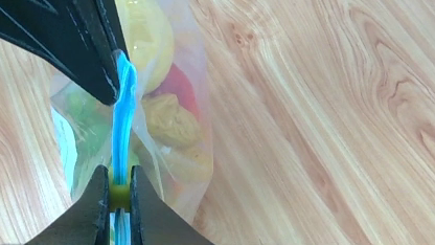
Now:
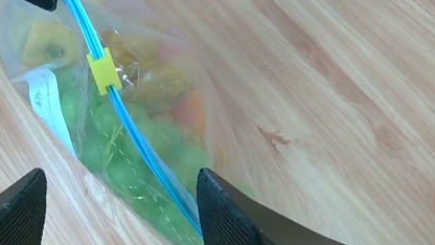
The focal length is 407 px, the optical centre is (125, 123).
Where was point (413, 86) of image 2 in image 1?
[413, 241]
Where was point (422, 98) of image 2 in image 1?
out of view
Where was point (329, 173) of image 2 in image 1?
out of view
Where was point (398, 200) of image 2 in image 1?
out of view
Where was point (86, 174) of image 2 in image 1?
out of view
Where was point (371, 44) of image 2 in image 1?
[380, 192]
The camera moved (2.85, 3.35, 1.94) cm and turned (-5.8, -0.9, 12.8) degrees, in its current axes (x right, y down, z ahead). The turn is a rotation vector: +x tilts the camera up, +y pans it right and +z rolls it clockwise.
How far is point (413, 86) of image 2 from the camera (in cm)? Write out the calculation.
Match in image 1: (413, 241)
Lens distortion: too large to triangulate
Depth: about 27.6 cm
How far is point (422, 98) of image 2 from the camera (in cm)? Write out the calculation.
Match in image 1: out of view, so can't triangulate
Depth: about 27.3 cm
